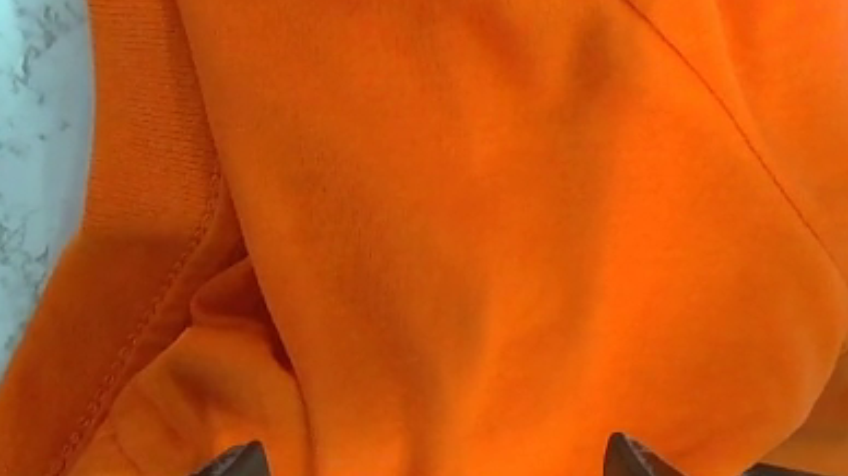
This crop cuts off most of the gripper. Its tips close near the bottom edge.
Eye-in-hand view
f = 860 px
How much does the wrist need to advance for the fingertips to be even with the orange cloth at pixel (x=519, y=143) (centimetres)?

5.7 centimetres

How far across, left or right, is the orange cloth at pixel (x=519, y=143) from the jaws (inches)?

Right: 0.7 inches

